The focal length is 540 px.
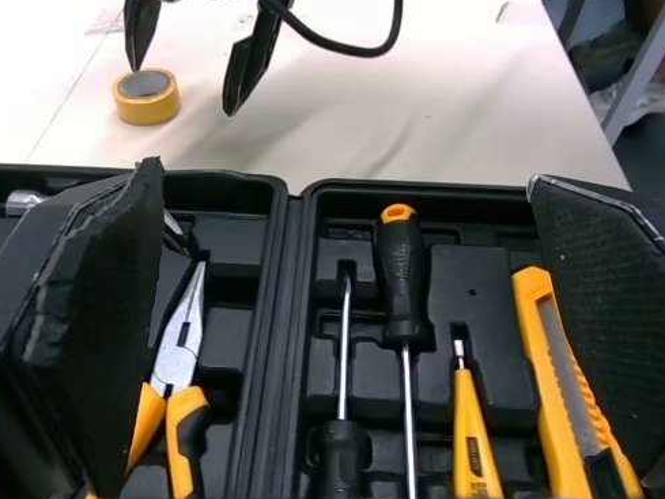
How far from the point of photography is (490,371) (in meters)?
0.234

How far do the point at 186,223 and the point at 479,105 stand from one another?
0.832 ft

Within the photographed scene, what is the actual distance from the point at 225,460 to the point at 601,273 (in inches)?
6.51

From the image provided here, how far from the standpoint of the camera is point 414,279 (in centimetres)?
26.5

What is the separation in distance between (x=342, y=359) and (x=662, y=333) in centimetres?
17.6

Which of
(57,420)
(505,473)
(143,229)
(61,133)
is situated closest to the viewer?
(57,420)

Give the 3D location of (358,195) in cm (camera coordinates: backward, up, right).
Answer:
(-29.3, 3.0, 1.4)

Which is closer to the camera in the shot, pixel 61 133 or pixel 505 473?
pixel 505 473

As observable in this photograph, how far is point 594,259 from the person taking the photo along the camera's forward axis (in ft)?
0.262

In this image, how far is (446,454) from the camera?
0.214 metres

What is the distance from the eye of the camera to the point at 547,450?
209mm

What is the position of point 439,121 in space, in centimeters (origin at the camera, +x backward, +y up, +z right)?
(-40.5, 9.7, 8.1)

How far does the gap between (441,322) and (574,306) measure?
167mm

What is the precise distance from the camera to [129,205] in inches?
2.97

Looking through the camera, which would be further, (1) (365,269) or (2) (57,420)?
(1) (365,269)

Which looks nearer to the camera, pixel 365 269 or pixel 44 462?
pixel 44 462

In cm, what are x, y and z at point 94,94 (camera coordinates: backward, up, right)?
(-44.3, 13.2, -20.3)

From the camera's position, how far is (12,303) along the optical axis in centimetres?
5.6

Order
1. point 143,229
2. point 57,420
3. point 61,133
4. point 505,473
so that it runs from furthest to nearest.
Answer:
point 61,133
point 505,473
point 143,229
point 57,420

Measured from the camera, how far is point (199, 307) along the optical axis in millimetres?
254

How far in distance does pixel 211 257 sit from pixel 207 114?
0.183 meters

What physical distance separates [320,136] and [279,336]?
0.195m

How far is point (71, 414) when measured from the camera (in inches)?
2.35
